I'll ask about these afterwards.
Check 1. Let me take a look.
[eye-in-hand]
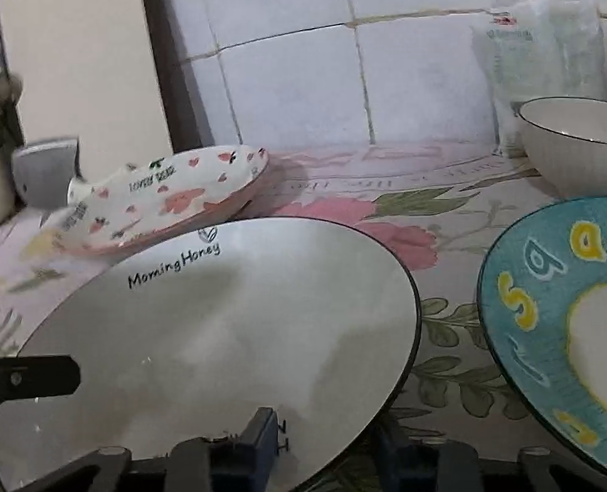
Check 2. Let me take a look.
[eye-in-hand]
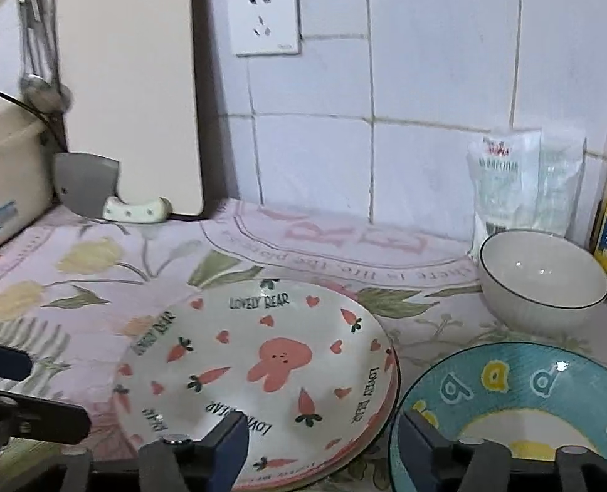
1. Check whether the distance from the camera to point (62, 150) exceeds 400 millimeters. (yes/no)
yes
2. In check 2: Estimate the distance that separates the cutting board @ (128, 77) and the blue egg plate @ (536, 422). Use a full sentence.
The real-world distance between the cutting board @ (128, 77) and the blue egg plate @ (536, 422) is approximately 597 millimeters.
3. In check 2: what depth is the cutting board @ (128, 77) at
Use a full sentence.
From the lens, the cutting board @ (128, 77) is about 564 millimeters away.
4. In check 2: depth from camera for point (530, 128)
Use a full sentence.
The camera is separated from point (530, 128) by 410 millimeters.
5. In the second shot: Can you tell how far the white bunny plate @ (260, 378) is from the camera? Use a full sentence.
The white bunny plate @ (260, 378) sits 331 millimeters from the camera.
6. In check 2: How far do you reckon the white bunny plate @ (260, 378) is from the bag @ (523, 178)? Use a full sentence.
The actual distance between the white bunny plate @ (260, 378) and the bag @ (523, 178) is close to 313 millimeters.
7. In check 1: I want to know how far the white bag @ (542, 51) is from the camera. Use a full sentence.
The image puts the white bag @ (542, 51) at a depth of 334 millimeters.
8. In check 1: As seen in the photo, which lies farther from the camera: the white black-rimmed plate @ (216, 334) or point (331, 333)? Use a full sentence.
Of the white black-rimmed plate @ (216, 334) and point (331, 333), the one sitting further away is the white black-rimmed plate @ (216, 334).
